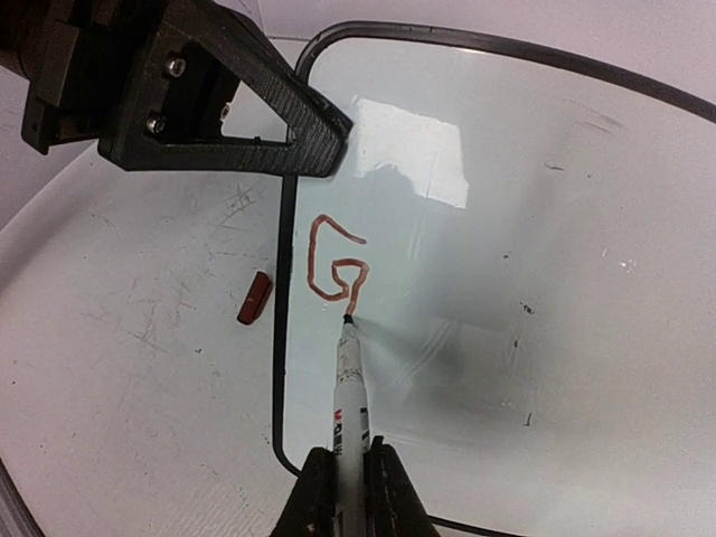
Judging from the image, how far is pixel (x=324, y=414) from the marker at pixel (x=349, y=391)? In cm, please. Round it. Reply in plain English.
I get 7 cm.
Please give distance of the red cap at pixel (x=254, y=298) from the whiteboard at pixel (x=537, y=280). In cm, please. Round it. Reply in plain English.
Approximately 22 cm.
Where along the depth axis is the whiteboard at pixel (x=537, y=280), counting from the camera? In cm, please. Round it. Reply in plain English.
Close to 11 cm.
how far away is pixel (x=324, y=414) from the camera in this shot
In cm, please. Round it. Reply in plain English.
About 17 cm from the camera.
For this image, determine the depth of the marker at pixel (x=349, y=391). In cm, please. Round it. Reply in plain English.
The marker at pixel (x=349, y=391) sits about 11 cm away.
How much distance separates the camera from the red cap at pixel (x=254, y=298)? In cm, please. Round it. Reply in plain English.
Depth: 28 cm.
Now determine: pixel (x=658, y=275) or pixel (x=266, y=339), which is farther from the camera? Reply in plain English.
Pixel (x=266, y=339) is the farther one.
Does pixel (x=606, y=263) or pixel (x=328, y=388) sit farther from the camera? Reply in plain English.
That's pixel (x=328, y=388).
